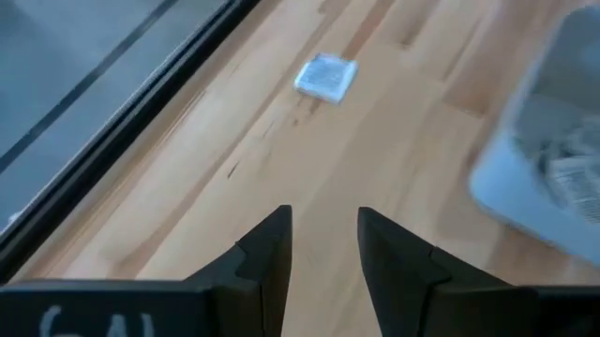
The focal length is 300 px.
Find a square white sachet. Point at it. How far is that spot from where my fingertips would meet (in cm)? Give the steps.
Where the fingertips would meet: pixel (330, 224), depth ≈ 11.0 cm
Square white sachet: pixel (325, 76), depth ≈ 30.4 cm
Ahead = object depth - fingertip depth = 30.4 - 11.0 = 19.4 cm
Right of the fingertips ≈ 1.4 cm
Down from the fingertips ≈ -11.5 cm
Total distance = √(ahead² + right² + down²) = √(19.4² + 1.4² + (-11.5)²) = 22.6 cm
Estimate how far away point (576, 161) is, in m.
0.223
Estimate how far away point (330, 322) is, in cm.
21.7
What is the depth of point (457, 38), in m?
0.307
